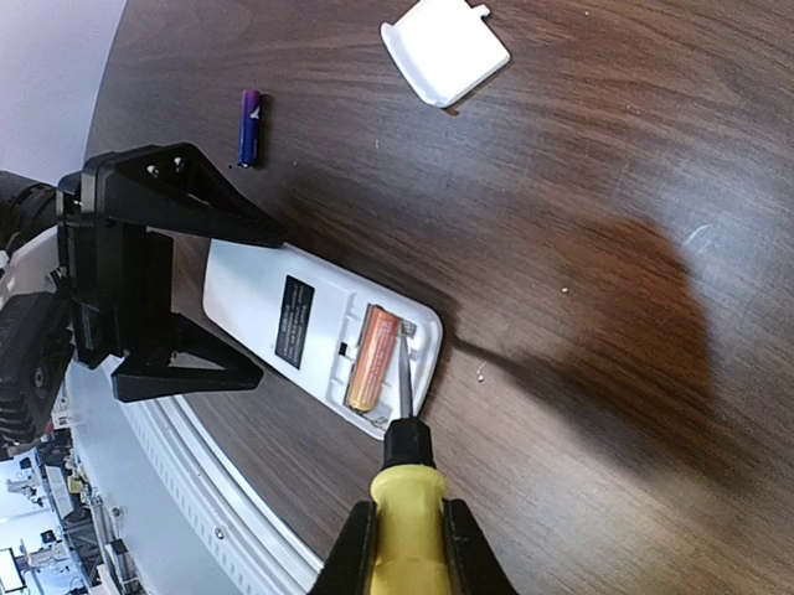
Question: Looking at the picture, what's the actual width of the orange battery at (381, 325)? Roughly is fine.
Answer: 0.01 m

Question: Between the orange battery at (381, 325) and the blue-purple battery at (252, 99), what's closest to the camera?
(A) the orange battery (B) the blue-purple battery
Answer: A

